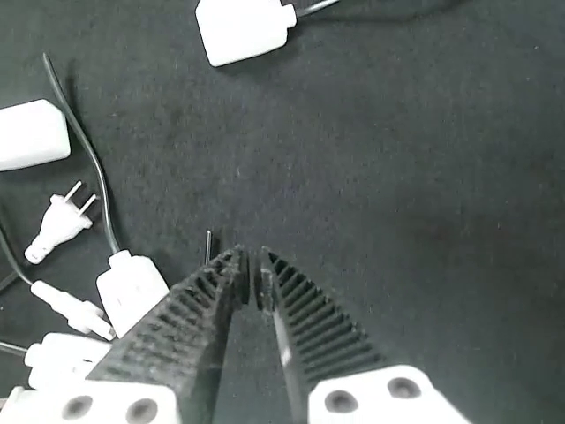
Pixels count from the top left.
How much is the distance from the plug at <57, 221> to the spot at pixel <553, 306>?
About 0.276 m.

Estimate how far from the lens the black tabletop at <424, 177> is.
About 0.231 m.

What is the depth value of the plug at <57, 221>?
About 0.227 m.

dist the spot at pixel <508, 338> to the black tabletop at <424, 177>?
About 0.097 m.

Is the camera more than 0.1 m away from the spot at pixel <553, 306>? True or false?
True.

